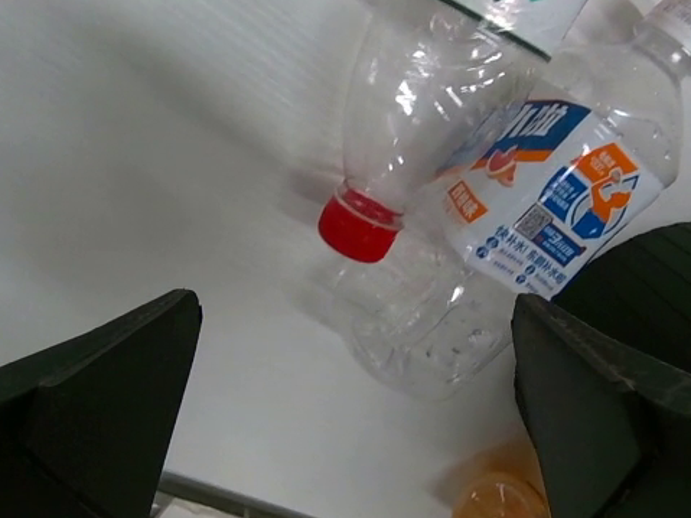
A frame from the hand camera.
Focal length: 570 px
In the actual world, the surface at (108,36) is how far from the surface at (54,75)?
2.7 centimetres
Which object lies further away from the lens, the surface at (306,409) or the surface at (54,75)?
The surface at (306,409)
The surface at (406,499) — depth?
38.9 centimetres
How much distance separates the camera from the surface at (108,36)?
21.4 centimetres
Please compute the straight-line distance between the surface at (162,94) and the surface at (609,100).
17.1 centimetres
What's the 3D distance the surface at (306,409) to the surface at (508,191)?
18.4 centimetres
